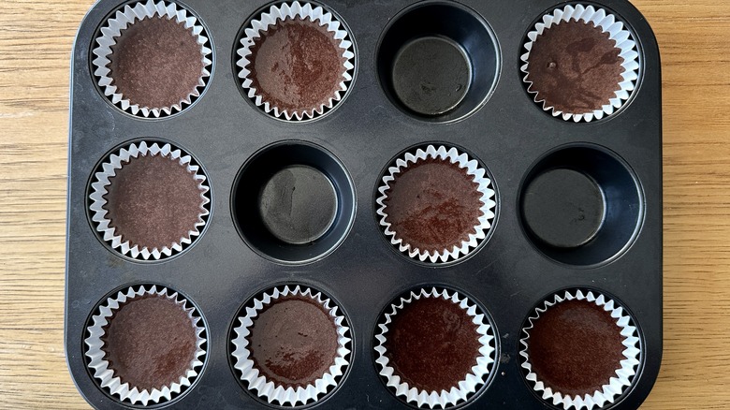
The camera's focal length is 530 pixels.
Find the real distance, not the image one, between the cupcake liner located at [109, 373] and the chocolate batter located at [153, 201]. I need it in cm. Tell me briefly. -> Around 9.9 cm, point to point.
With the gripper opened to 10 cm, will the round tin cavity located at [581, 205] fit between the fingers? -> Yep.
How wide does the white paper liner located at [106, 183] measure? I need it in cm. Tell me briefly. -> Probably around 6.7 cm.
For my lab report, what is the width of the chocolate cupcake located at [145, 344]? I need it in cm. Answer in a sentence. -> I'd put it at 6.9 cm.
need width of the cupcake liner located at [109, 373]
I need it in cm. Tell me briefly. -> Around 6.6 cm, I'd say.
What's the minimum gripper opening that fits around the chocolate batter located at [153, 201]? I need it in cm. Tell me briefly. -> Best guess: 5.7 cm.
